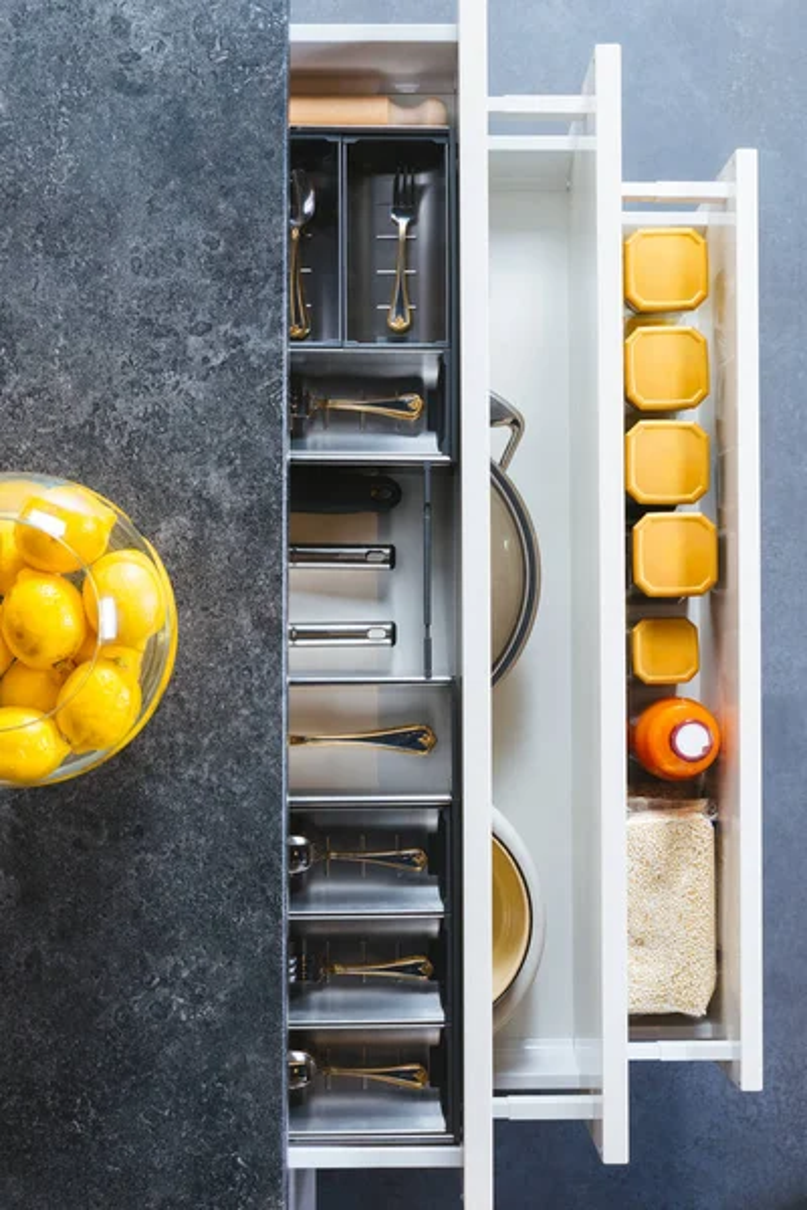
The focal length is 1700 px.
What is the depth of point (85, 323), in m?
1.565
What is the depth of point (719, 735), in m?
1.964
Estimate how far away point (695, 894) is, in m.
1.959
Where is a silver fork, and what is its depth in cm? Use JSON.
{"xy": [402, 224], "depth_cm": 191.2}
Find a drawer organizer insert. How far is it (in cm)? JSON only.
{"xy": [370, 656], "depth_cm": 201.2}
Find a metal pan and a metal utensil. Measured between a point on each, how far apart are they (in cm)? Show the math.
Metal pan: pixel (511, 553), depth: about 198.3 cm
Metal utensil: pixel (295, 267), depth: about 189.3 cm
Offset in the image plane: about 40.0 cm
Depth offset = 198.3 - 189.3 = 9.0 cm
Straight-line distance = sqrt(offset in the image plane^2 + depth offset^2) = sqrt(40.0^2 + 9.0^2) = 41.0 cm
